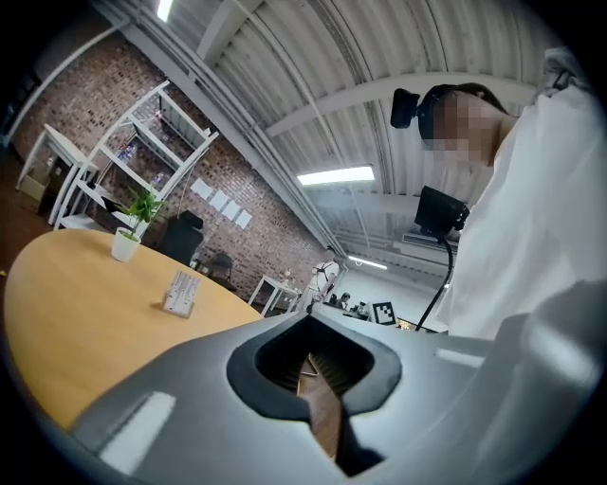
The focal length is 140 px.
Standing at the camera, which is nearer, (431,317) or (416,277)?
(431,317)

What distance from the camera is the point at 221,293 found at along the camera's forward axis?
0.76 m

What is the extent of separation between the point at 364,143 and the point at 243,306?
231.2 cm

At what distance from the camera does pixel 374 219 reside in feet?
10.12

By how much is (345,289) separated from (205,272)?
14.607 ft

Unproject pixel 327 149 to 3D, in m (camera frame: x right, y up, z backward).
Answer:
(0.357, 1.497, -2.058)

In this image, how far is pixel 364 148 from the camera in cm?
174.2

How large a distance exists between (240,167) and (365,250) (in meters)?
4.17

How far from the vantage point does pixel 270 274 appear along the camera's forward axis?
3.31 meters

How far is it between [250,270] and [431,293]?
16.638 feet

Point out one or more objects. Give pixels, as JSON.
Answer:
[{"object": "card stand", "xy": [181, 295]}]

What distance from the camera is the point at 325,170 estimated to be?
1.78 m

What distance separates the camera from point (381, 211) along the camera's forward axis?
2.34m

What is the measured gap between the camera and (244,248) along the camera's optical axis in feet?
8.67

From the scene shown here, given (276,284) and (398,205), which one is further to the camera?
(276,284)

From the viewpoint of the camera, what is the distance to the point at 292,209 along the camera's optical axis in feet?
10.86

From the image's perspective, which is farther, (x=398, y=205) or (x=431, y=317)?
(x=431, y=317)

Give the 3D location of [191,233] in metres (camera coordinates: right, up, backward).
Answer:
(-1.563, 0.115, -1.655)
